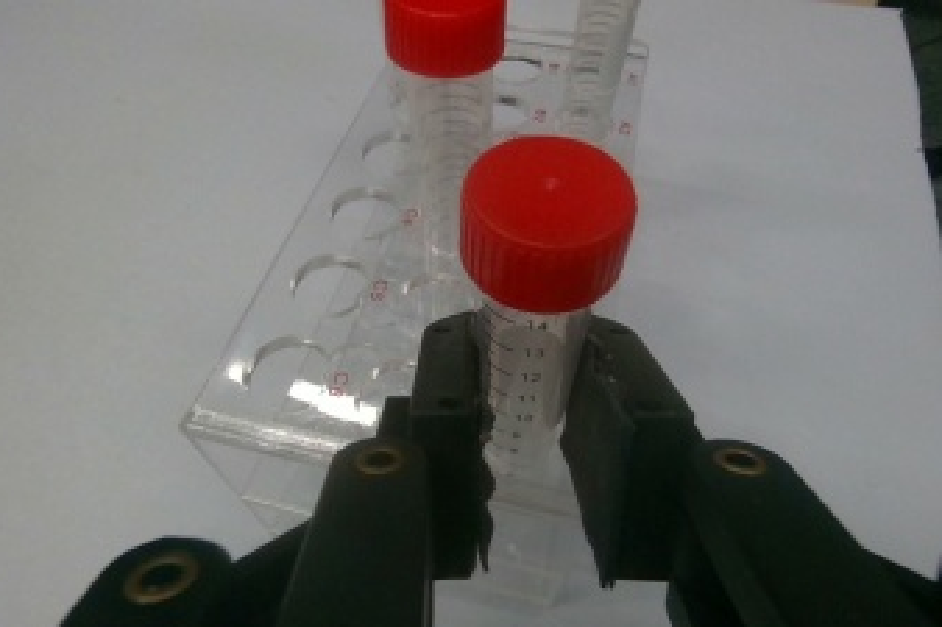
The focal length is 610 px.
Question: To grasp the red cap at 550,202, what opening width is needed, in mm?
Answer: approx. 18 millimeters

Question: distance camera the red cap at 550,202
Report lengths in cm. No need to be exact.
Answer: approx. 6 centimeters

